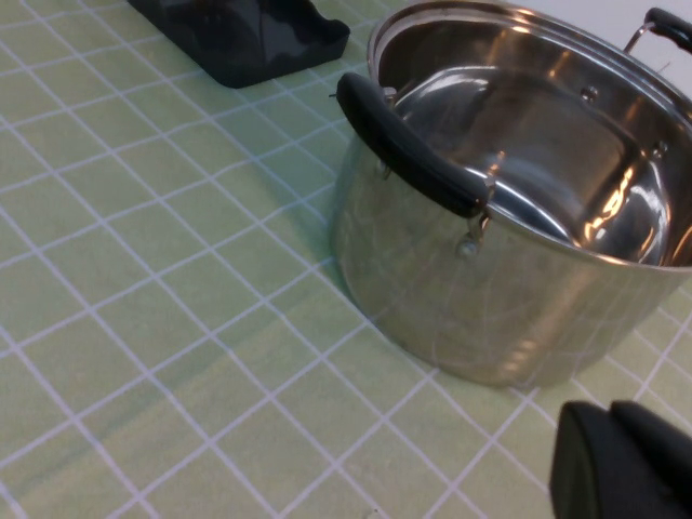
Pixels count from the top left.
the point at (127, 252) depth from viewpoint: 37.3 cm.
distant one of the point at (644, 222), the point at (471, 243): The point at (644, 222).
Euclidean the point at (471, 243)–the point at (644, 222): 20.0 cm.
the point at (297, 176) z distance from camera: 46.2 cm.
